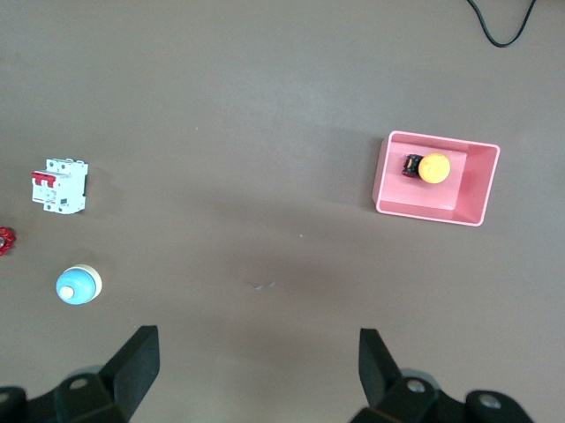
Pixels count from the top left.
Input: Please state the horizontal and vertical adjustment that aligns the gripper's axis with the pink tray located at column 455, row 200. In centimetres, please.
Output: 27.3 cm to the right and 3.7 cm up.
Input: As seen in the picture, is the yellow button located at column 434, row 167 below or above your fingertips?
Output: Above.
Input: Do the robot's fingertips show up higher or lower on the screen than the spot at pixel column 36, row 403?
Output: Higher.
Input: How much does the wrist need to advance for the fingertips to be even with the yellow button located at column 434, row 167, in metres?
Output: Roughly 0.276 m.
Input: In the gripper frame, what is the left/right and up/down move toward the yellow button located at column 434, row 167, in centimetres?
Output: 20.3 cm to the right and 8.5 cm up.
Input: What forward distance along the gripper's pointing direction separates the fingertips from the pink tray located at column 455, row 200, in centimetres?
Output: Roughly 35.5 cm.
